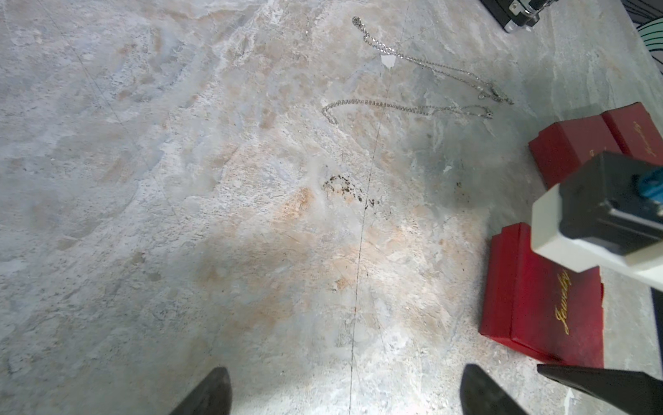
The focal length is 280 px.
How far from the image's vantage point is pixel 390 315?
19.4 centimetres

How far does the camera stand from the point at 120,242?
6.44 inches

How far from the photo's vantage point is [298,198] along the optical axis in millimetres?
201

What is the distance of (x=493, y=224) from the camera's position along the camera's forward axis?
247mm

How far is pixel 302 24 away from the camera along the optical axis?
0.825 ft

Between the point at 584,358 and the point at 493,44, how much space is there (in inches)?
12.51

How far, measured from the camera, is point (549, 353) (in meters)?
0.183

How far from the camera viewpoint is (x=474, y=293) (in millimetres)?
219

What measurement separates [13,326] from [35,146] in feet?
0.296

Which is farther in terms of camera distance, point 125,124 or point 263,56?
point 263,56

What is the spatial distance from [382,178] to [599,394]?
7.54 inches

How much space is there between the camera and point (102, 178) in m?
0.171

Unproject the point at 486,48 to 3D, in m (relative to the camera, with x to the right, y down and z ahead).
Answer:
(0.183, -0.174, 0.325)

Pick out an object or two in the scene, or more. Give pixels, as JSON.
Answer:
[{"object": "thin silver necklace", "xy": [405, 108]}]

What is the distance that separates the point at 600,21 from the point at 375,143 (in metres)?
0.508

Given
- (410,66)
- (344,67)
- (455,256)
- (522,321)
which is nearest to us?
(522,321)

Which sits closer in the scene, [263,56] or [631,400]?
[631,400]

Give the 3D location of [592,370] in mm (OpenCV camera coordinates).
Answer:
(166, 97, 167)
